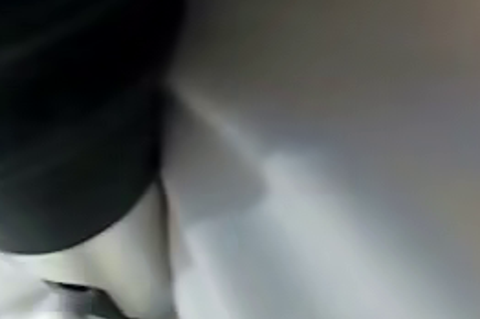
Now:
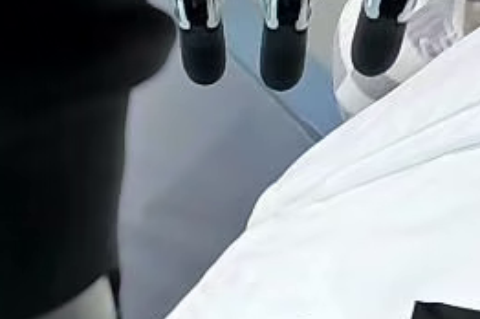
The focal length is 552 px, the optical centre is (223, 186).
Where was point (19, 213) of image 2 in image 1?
on the gripper
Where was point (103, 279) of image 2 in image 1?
on the gripper
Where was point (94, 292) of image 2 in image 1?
on the gripper
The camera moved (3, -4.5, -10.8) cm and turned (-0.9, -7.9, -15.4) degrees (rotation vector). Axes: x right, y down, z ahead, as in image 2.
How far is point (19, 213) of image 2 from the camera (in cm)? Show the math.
Match in image 1: it moves with the camera, so can't triangulate
Estimated depth ≈ 5.9 cm
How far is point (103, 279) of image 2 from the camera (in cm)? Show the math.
Match in image 1: it moves with the camera, so can't triangulate
Estimated depth ≈ 7.2 cm
